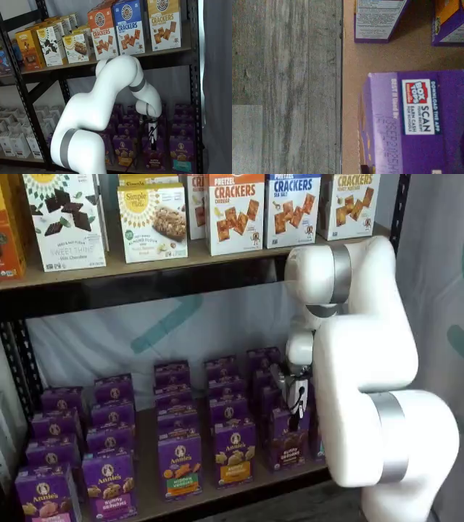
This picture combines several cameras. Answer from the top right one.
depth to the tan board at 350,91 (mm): 305
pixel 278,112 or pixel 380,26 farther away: pixel 278,112
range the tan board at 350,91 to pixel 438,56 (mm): 131
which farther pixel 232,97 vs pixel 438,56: pixel 232,97
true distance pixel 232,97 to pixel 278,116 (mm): 84
